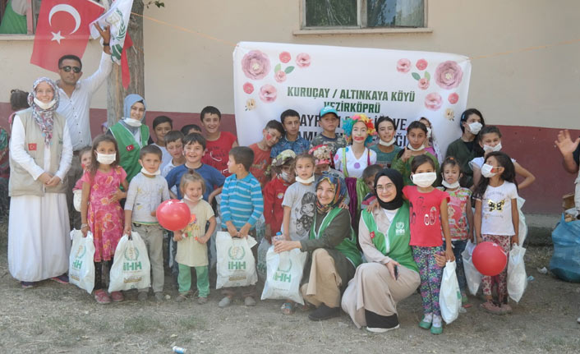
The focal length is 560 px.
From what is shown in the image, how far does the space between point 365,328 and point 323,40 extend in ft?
13.7

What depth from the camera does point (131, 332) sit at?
12.4 feet

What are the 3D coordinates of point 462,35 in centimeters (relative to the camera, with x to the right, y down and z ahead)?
(215, -175, 690)

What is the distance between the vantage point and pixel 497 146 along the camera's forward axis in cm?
455

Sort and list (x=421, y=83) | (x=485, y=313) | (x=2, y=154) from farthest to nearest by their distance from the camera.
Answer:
(x=2, y=154) → (x=421, y=83) → (x=485, y=313)

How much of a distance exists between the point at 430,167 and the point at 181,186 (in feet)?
6.31

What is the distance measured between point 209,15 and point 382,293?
4.63 metres

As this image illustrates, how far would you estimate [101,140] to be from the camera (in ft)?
14.1

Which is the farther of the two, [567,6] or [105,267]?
[567,6]

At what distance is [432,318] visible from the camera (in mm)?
3938

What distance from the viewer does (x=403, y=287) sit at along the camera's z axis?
3889mm

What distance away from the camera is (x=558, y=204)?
7.10 meters

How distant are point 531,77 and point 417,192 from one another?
3.83m

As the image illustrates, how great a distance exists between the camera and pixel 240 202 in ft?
14.4

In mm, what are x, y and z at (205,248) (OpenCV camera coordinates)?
(-673, 571, 4438)

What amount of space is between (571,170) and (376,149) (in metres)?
1.64

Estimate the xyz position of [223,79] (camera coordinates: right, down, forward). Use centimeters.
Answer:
(-85, -126, 714)

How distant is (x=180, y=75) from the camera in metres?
7.18

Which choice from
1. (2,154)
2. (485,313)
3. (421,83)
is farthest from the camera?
(2,154)

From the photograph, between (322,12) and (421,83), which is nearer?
(421,83)

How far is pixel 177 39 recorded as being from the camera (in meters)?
7.12

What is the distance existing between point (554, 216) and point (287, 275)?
4497 mm
